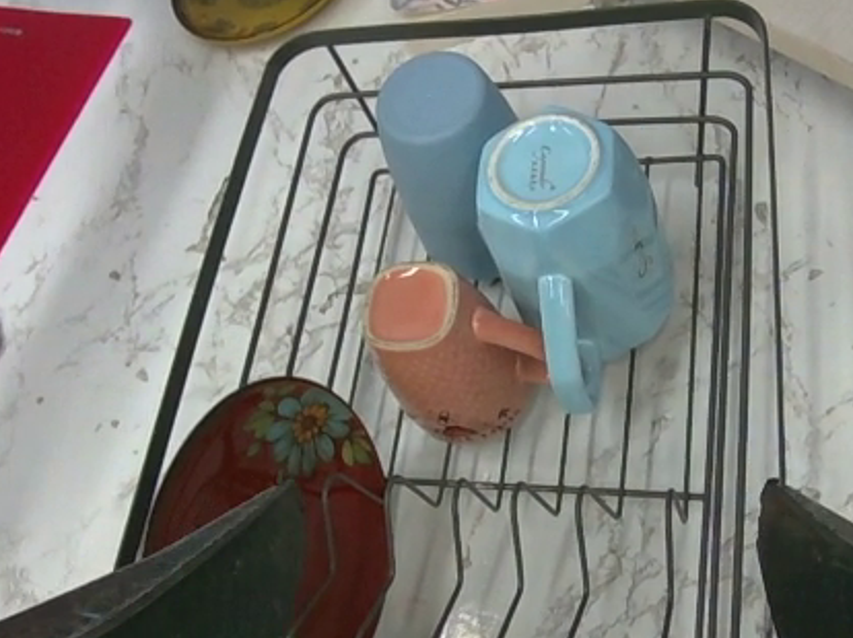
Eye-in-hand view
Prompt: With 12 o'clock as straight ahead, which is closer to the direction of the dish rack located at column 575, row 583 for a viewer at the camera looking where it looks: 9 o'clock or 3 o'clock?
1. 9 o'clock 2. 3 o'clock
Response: 2

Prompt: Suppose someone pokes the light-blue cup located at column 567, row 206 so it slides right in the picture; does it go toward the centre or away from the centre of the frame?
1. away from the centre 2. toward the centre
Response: 1

